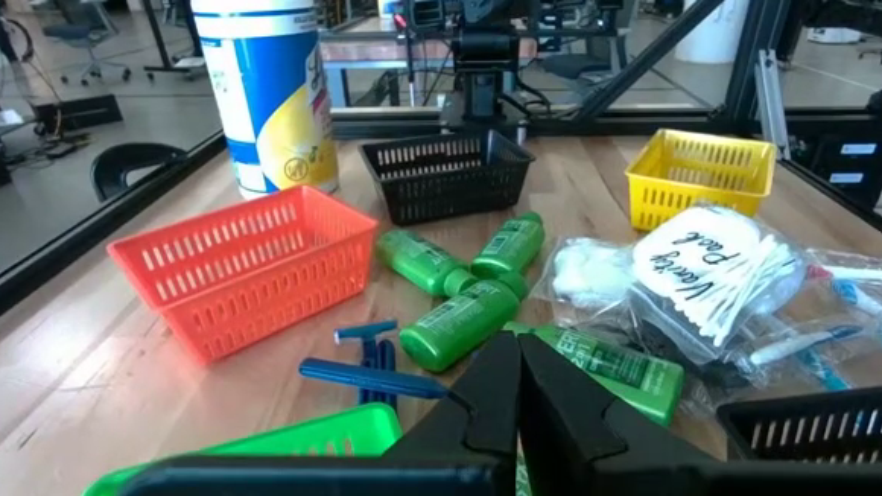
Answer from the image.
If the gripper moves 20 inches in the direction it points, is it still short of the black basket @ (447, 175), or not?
nope
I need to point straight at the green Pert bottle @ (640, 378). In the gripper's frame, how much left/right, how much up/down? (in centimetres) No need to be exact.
right by 8 centimetres; down by 8 centimetres
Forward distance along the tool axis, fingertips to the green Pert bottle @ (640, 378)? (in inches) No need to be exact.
5 inches
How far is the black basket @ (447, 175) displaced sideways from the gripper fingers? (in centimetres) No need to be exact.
left by 3 centimetres
